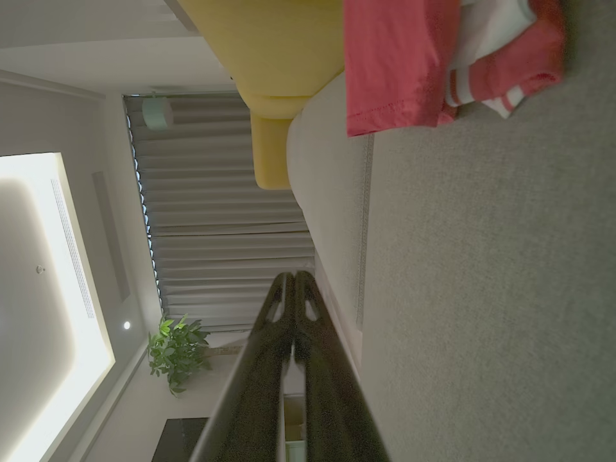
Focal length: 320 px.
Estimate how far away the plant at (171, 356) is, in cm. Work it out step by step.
Physical size ≈ 58.8 cm
Edge pixels: (149, 359), (204, 352)
Size in pixels = √((204 − 149)² + (359 − 352)²) = 55 px
Distance from the camera = focal length × physical size ÷ size in pixels = 320 × 58.8 ÷ 55 = 342.1 cm
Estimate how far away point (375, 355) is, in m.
0.353
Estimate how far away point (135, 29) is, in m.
1.492
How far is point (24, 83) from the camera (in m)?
2.167
